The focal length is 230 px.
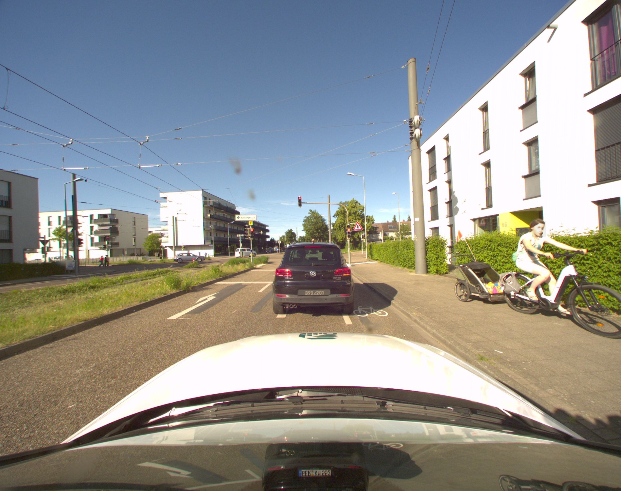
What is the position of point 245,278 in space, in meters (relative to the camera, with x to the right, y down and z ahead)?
(-3.41, 1.68, 11.40)

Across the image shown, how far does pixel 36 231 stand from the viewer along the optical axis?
21.9 metres

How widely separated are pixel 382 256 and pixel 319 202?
22.1 ft

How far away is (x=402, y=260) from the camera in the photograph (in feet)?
45.6

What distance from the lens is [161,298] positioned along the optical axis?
270 inches

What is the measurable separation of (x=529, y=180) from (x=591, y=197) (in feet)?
7.70

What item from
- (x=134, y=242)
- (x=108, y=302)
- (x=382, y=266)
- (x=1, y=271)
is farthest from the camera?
(x=134, y=242)

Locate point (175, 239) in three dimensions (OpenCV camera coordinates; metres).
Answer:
(-34.15, -1.11, 56.98)

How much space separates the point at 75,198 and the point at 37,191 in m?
2.57

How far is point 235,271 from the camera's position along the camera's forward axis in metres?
13.3

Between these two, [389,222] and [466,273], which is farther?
[389,222]

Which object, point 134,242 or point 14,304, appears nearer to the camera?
point 14,304

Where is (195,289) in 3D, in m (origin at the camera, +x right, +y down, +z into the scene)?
(-4.36, 1.64, 8.46)

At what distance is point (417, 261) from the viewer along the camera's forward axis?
1077 centimetres

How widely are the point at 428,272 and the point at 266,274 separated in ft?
27.7

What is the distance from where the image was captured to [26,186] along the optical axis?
2131 cm

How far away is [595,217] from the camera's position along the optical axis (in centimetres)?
734

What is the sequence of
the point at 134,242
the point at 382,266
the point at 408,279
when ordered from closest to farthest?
the point at 408,279 < the point at 382,266 < the point at 134,242

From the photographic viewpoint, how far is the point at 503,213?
35.0 ft

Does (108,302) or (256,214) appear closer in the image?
(108,302)

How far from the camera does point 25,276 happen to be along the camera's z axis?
701 inches

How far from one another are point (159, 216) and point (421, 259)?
6381cm

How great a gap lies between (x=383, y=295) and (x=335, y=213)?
47240 millimetres
